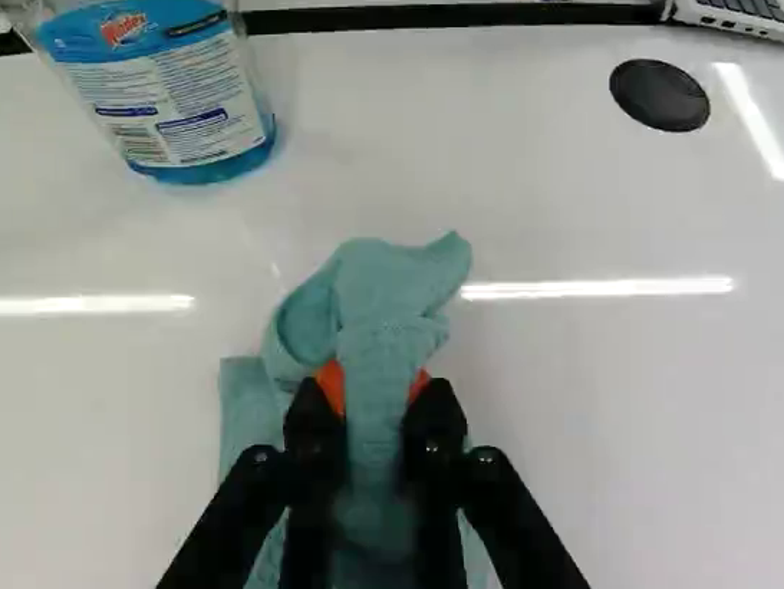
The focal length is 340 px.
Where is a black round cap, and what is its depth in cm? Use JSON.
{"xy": [658, 95], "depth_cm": 29.8}
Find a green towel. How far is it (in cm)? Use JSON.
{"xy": [386, 312], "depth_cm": 15.3}
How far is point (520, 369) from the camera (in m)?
0.216
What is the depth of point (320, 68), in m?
0.305
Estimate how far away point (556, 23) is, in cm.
33.3
